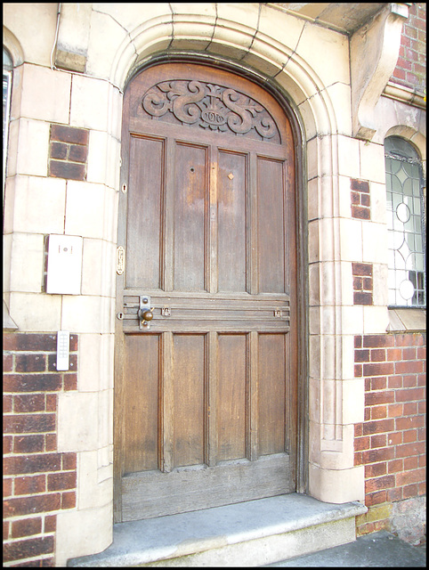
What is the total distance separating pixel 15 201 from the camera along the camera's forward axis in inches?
93.4

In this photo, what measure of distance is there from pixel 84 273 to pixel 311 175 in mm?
1890

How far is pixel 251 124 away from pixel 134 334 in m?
1.82

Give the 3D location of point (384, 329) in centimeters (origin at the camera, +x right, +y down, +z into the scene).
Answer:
(129, 34, 332)

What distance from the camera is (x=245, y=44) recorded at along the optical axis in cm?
311

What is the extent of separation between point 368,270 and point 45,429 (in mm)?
2435

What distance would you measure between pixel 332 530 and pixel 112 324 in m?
2.00

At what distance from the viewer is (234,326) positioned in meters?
3.14

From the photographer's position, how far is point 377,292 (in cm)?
331

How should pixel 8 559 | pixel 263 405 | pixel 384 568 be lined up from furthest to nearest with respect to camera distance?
1. pixel 263 405
2. pixel 384 568
3. pixel 8 559

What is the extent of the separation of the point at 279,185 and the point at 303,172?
8.4 inches

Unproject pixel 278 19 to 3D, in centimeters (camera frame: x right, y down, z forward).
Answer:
(46, -192, 314)

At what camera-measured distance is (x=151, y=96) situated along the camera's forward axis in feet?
9.99

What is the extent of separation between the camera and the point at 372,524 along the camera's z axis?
3158 mm

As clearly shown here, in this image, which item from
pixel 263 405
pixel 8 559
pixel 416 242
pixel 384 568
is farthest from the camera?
pixel 416 242

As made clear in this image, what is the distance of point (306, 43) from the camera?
127 inches

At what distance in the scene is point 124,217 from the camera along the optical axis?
2.88m

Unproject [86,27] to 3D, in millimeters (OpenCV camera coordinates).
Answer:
(-743, -1498, 2533)

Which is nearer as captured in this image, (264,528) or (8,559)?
(8,559)

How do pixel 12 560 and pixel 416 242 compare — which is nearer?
pixel 12 560

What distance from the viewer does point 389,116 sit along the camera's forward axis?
3598 mm

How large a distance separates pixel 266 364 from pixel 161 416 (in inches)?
34.1

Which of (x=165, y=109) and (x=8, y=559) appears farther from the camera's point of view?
(x=165, y=109)
